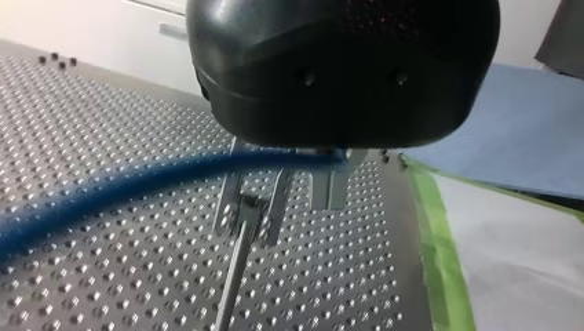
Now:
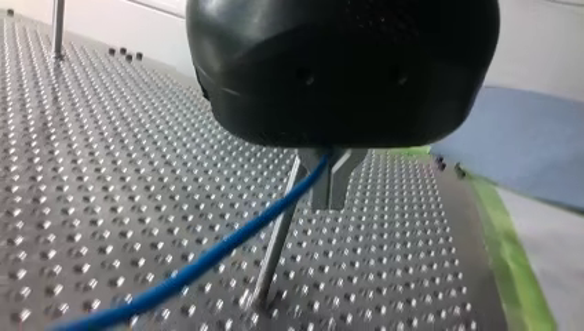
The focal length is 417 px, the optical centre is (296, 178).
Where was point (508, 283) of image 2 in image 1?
[439, 295]
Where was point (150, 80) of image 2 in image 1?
[86, 94]
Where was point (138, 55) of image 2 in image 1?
[72, 62]
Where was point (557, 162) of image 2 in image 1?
[492, 140]
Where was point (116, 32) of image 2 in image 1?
[44, 15]
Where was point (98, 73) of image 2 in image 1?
[30, 95]
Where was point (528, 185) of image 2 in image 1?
[465, 168]
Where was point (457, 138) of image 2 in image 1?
hidden
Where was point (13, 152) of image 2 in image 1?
out of view
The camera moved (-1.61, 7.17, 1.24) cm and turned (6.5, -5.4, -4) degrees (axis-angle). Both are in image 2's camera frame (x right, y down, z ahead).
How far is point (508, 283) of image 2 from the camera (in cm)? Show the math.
Match in image 1: (439, 295)
Lens distortion: small
Without the rotation = (439, 295) rotated by (-6.5, 5.4, 4) degrees = (481, 366)
Shift in y = 366 - 283 = 83 px
Pixels from centre = 366 - 178 = 188 px
Depth = (focal length * move down - pixels from centre * move ahead) / shift = (417 * 7.17 - 188 * 1.24) / 83 = (2989.89 - 233.12) / 83 = 2756.77 / 83 = 33.2 cm
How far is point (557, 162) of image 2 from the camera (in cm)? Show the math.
Match in image 1: (492, 140)
Lens distortion: small
Without the rotation = (492, 140) rotated by (-6.5, 5.4, 4) degrees = (543, 203)
Shift in y = 203 - 162 = 41 px
Pixels from centre = 203 - 178 = 25 px
Depth = (focal length * move down - pixels from centre * move ahead) / shift = (417 * 7.17 - 25 * 1.24) / 41 = (2989.89 - 31) / 41 = 2958.89 / 41 = 72.2 cm
